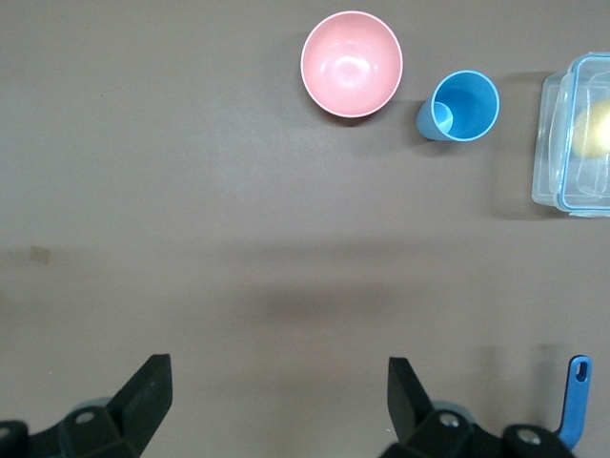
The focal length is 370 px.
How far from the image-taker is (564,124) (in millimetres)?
482

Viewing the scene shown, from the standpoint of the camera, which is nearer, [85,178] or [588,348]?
[85,178]

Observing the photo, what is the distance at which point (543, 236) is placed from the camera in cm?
57.0

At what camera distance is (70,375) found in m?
0.590

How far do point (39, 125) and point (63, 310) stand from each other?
11.20 inches

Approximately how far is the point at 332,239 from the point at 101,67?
1.386ft

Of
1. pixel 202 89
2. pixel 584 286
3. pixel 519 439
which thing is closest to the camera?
pixel 519 439

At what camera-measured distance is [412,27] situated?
0.530 metres

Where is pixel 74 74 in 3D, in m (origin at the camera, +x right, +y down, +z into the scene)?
(-0.340, -0.227, 0.534)

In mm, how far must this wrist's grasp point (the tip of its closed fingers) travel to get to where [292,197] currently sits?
410

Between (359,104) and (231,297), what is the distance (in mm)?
346

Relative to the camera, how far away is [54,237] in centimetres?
56.2

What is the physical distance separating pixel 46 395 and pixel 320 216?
0.532m

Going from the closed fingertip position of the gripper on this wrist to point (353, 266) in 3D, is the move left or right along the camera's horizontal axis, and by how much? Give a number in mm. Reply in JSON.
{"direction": "right", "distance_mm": 82}

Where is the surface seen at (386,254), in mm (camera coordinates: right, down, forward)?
(122, 37, 571)

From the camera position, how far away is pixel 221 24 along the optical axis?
52.7 cm

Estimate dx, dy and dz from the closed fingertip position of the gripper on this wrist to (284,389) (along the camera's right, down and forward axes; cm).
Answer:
(-2.6, 19.9, 43.3)

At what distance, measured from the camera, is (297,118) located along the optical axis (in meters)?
0.545

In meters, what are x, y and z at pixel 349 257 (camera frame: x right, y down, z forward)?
(0.065, 0.041, 0.570)

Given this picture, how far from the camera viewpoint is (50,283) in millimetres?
571

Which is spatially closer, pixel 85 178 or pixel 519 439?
pixel 519 439

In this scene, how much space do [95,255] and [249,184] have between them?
26.3 centimetres

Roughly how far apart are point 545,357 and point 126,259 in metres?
0.688

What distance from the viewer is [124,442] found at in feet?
0.302

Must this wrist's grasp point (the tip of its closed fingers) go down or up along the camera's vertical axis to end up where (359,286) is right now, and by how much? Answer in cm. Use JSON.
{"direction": "down", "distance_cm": 2.8}

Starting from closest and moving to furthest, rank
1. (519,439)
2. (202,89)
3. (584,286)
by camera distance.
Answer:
1. (519,439)
2. (202,89)
3. (584,286)
